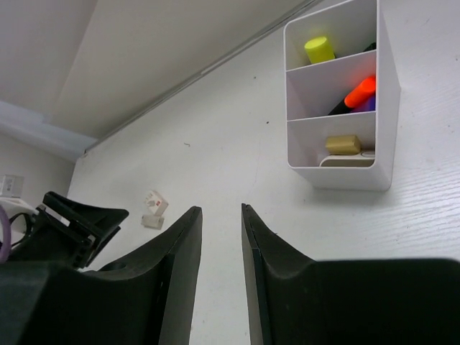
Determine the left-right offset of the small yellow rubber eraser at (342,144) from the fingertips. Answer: right: 12.6 centimetres
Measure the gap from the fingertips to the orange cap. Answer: approx. 21.2 centimetres
